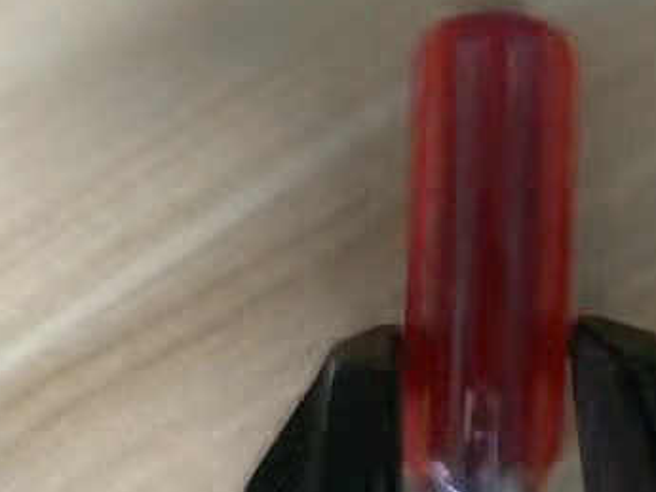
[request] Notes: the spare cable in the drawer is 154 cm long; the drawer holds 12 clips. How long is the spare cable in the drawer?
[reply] 154 cm
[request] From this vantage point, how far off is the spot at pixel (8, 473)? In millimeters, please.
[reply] Estimated at 119 mm.
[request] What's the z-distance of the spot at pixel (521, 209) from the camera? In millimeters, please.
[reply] The spot at pixel (521, 209) sits about 92 mm away.
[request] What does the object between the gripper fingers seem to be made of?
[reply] Shiny, translucent plastic
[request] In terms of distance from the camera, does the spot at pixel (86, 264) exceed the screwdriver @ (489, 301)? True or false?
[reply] true
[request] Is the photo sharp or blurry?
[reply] Blurry
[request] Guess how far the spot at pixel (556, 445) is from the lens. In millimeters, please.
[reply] Estimated at 98 mm.
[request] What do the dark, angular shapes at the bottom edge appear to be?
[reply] The gripper's fingers
